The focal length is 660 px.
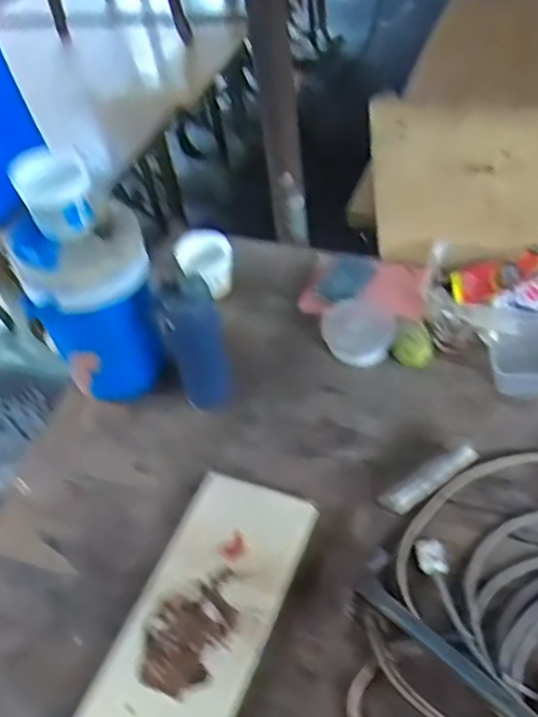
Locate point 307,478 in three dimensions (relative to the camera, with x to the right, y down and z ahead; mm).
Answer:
(53, 164, 883)

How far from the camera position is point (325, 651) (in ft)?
2.438

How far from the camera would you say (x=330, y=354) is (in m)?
1.070

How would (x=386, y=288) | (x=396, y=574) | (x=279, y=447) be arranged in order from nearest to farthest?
(x=396, y=574) → (x=279, y=447) → (x=386, y=288)

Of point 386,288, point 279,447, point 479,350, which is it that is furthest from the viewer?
point 386,288

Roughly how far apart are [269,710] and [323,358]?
553 mm

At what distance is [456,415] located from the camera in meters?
0.970

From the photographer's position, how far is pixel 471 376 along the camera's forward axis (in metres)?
1.020

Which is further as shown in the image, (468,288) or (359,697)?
(468,288)

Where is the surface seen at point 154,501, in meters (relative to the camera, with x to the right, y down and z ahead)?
(-0.161, 0.202, 0.912)

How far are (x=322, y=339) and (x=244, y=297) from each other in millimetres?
171

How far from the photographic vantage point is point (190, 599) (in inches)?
30.50

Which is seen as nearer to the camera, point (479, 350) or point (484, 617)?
point (484, 617)

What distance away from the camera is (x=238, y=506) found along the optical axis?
2.799 feet

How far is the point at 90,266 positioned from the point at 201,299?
0.145 m

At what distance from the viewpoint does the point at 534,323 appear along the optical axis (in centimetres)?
103.8

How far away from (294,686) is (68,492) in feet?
1.358

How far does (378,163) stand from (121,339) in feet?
1.620

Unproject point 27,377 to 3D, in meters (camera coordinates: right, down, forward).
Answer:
(-0.920, 0.075, 2.527)

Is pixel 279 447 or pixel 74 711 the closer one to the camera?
pixel 74 711

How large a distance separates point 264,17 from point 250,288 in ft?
1.311

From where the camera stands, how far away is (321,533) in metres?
0.846

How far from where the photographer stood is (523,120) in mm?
973
